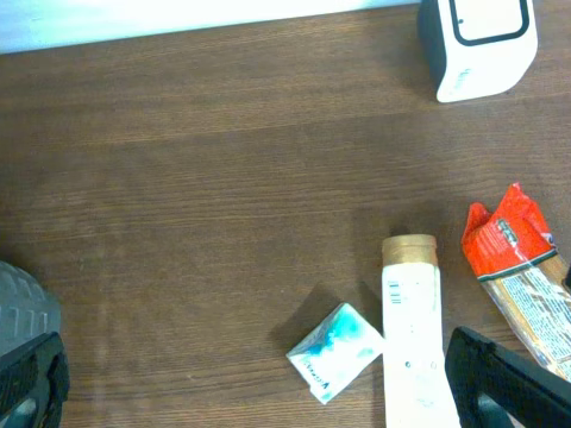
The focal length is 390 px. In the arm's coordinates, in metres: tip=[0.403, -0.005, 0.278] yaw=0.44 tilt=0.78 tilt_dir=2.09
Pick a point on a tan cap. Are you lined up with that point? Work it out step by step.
Tan cap: pixel (407, 249)
Going straight down, the gripper lands at: (280, 344)
Gap right in the image ≈ 0.117 m
Gap up in the image ≈ 0.084 m
Image right, in the arm's axes = (cos(yaw), sin(yaw)) = (cos(0.44), sin(0.44)) = (0.905, 0.426)
Image up, in the arm's axes = (-sin(yaw), cos(yaw)) = (-0.426, 0.905)
Move = gap right × image right + gap up × image up = 0.117 × (0.905, 0.426) + 0.084 × (-0.426, 0.905) = (0.070, 0.126) m
New position = tip + move = (0.403, -0.005) + (0.070, 0.126) = (0.473, 0.121) m
Distance to move = √(0.070² + 0.126²) = 0.144 m
Lined up (within 0.02 m)? 0.144 ≥ 0.02, so no
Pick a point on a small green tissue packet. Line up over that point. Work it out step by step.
Small green tissue packet: pixel (342, 346)
Going straight down, the gripper lands at: (280, 344)
Gap right in the image ≈ 0.054 m
Gap up in the image ≈ -0.001 m
Image right, in the arm's axes = (cos(yaw), sin(yaw)) = (cos(0.44), sin(0.44)) = (0.905, 0.426)
Image up, in the arm's axes = (-sin(yaw), cos(yaw)) = (-0.426, 0.905)
Move = gap right × image right + gap up × image up = 0.054 × (0.905, 0.426) + (-0.001) × (-0.426, 0.905) = (0.049, 0.022) m
New position = tip + move = (0.403, -0.005) + (0.049, 0.022) = (0.452, 0.017) m
Distance to move = √(0.049² + 0.022²) = 0.054 m
Lined up already (within 0.02 m)? 0.054 ≥ 0.02, so no
